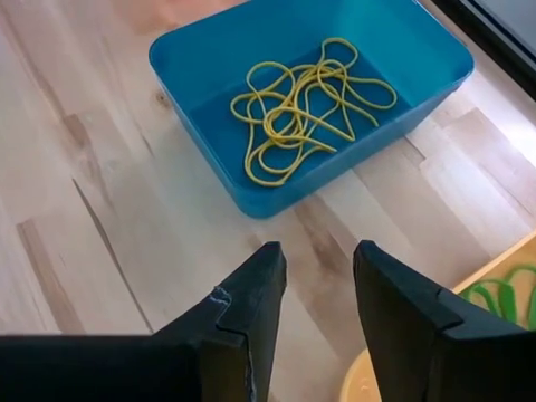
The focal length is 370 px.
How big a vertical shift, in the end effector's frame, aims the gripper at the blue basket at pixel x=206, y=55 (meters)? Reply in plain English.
0.060 m up in the tool frame.
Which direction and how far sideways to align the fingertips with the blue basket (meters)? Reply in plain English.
I'd say 0.069 m to the left.
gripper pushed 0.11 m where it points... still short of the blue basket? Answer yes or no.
yes
